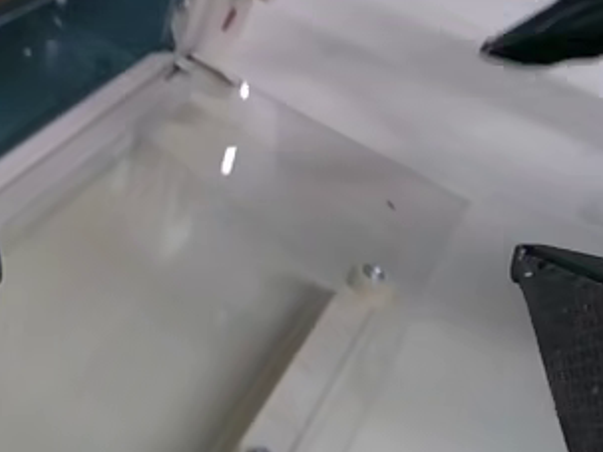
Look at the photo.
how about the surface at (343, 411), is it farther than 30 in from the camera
no
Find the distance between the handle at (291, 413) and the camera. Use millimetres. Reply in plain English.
The range from the camera to the handle at (291, 413) is 265 mm.
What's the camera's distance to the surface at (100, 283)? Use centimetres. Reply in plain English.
In this image, the depth of the surface at (100, 283) is roughly 30.2 cm.
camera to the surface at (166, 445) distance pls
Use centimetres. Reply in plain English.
In this image, the depth of the surface at (166, 445) is roughly 26.8 cm.
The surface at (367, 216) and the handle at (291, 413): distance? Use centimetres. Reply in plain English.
The real-world distance between the surface at (367, 216) and the handle at (291, 413) is approximately 14.6 cm.
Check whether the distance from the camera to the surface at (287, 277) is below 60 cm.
yes
